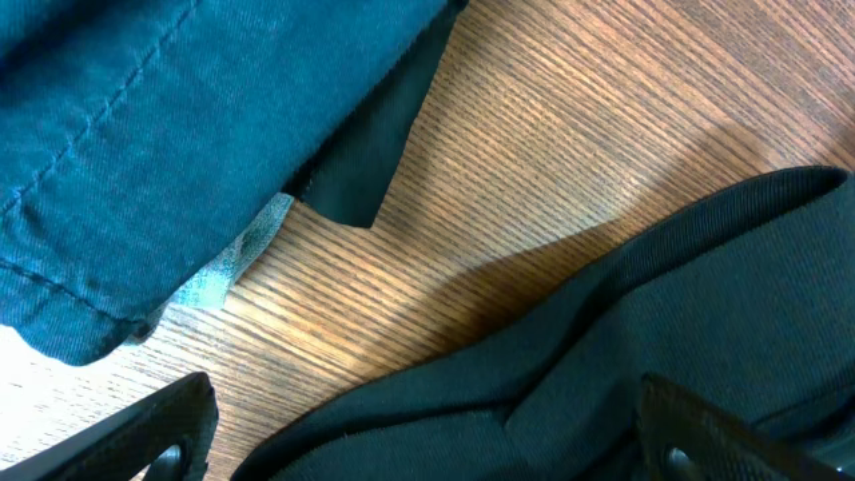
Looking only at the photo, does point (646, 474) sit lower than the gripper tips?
Yes
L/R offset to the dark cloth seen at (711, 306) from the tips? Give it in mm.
Right: 87 mm
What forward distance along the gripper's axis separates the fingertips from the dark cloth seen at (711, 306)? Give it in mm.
39 mm
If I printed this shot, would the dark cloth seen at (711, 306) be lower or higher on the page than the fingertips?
Higher
